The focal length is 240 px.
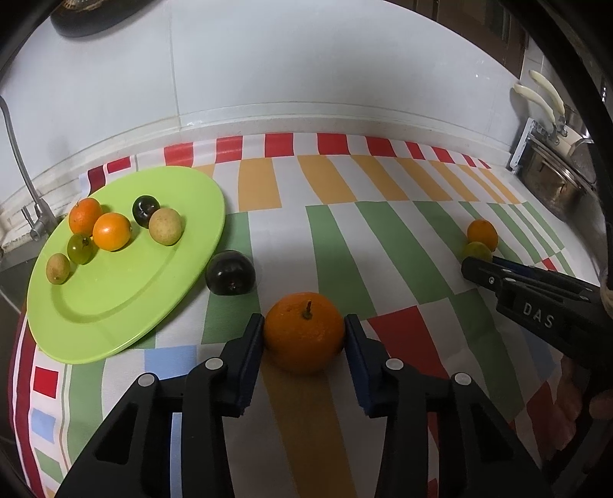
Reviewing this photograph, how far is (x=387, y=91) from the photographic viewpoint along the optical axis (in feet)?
0.88

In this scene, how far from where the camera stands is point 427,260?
172 mm

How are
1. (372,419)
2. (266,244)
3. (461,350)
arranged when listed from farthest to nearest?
(266,244), (461,350), (372,419)

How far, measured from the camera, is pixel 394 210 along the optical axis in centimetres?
21.1

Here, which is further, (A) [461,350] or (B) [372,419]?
(A) [461,350]

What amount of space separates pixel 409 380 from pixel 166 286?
13.6 centimetres

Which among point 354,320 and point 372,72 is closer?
point 354,320

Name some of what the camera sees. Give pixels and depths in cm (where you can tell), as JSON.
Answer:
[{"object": "tap", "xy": [45, 216]}, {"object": "stemmed orange", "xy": [305, 337], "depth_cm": 9.2}, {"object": "metal pot", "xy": [555, 180]}, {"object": "dark plum", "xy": [230, 273], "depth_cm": 12.8}, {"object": "green plate", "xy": [115, 307], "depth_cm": 12.0}]

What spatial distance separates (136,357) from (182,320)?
40 mm

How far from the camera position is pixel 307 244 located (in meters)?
0.17

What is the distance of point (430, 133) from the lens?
0.32 meters

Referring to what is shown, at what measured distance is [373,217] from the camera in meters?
0.20

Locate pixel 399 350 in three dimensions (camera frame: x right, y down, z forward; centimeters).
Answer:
(5.6, 5.3, 12.3)

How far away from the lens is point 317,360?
0.307 feet

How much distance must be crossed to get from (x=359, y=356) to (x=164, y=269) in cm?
13.2

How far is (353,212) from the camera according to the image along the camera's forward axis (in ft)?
0.67

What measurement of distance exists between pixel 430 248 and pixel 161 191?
0.26 meters

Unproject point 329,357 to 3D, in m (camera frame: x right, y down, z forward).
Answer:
(0.011, 0.043, 0.097)
